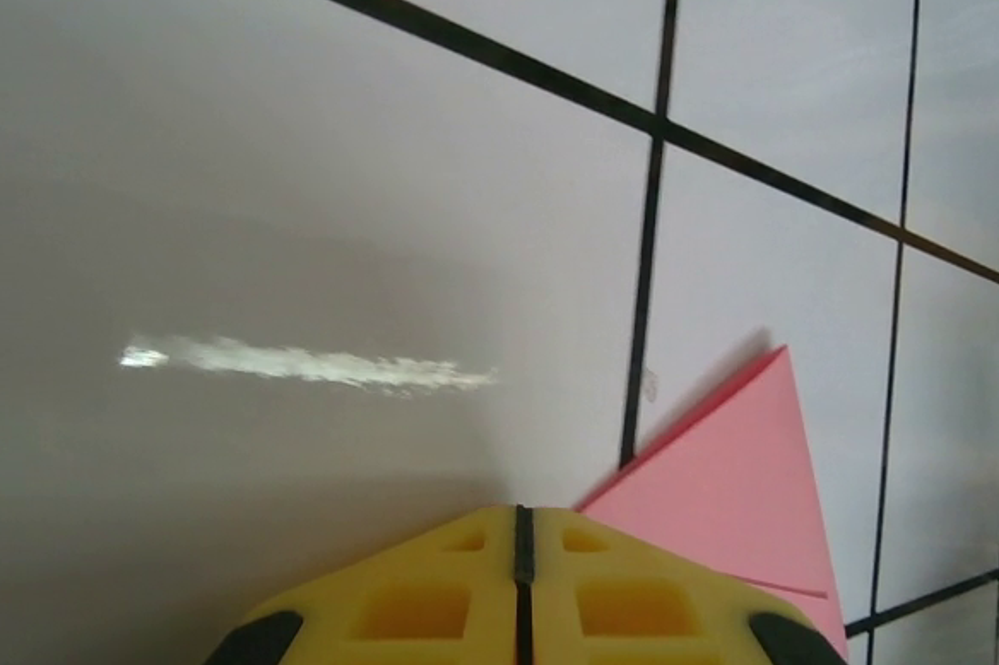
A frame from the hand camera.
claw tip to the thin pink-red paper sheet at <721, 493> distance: 5cm
